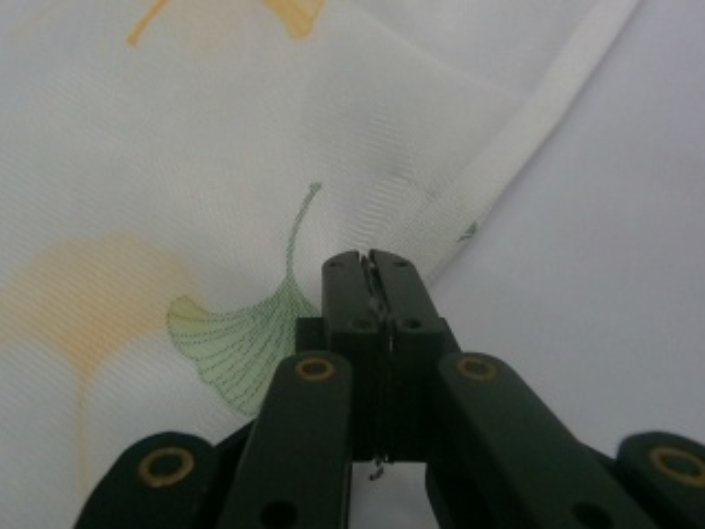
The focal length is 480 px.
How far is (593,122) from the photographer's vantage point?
0.169 meters

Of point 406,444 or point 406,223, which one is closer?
point 406,444

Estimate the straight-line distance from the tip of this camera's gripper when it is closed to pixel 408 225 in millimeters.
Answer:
40

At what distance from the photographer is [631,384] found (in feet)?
0.463

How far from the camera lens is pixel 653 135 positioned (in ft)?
0.563

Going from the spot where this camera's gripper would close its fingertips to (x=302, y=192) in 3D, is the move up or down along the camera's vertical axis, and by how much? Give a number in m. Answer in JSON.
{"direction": "up", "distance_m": 0.031}

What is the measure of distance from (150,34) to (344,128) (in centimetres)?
8.0

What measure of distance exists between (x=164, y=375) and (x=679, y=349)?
0.146 m

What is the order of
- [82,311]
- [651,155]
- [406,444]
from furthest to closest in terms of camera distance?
[651,155] > [82,311] > [406,444]

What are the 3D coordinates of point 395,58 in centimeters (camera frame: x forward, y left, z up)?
(17.0, -1.5, 7.3)

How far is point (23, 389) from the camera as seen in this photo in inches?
4.41

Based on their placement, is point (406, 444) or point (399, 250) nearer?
point (406, 444)

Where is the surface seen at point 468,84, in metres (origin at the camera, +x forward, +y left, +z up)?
(0.169, -0.040, 0.062)

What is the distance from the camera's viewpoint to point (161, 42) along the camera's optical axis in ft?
0.547

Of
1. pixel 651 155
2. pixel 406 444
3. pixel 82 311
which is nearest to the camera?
pixel 406 444

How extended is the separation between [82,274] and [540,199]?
0.456 feet

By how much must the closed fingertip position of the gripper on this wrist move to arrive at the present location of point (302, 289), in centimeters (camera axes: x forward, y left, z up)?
(2.4, 1.6, 0.1)

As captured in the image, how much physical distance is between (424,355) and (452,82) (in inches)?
4.76

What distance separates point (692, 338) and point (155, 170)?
172 mm

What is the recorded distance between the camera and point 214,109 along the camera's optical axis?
0.160 metres

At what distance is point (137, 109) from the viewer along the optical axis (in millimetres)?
158

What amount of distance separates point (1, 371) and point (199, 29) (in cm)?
13.0

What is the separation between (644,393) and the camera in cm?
14.1

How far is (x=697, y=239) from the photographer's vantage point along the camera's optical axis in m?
0.158

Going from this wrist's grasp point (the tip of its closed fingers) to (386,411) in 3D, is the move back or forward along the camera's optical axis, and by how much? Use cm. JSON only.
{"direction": "back", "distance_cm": 3.3}

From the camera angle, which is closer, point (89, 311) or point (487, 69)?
point (89, 311)

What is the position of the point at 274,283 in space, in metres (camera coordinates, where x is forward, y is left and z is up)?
(0.137, 0.023, -0.005)
